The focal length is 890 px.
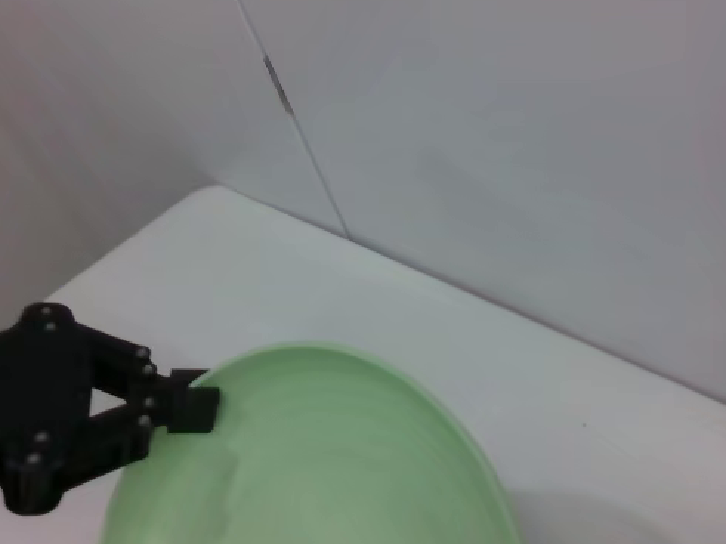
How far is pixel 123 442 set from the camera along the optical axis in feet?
0.94

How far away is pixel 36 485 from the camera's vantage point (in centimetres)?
27.0

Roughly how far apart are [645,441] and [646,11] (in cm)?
24.2

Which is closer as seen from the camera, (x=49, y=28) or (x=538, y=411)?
(x=538, y=411)

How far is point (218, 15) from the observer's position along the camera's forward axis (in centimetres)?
60.7

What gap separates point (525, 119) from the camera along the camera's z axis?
1.435 feet

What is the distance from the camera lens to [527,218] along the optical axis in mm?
498

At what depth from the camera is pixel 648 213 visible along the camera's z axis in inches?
16.46

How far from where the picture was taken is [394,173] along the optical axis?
0.58 m

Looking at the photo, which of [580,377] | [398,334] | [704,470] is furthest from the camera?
[398,334]

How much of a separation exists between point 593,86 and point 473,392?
224mm

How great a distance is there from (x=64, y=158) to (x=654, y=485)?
0.98m

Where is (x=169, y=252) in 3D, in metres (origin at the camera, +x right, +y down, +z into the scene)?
(-0.167, -0.017, 0.787)

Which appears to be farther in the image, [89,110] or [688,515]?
[89,110]

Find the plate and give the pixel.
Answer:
(330, 500)

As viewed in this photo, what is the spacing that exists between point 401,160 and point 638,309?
0.569 feet

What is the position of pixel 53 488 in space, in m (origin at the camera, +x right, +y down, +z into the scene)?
(-0.091, 0.064, 0.274)

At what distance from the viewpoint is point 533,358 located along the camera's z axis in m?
0.55
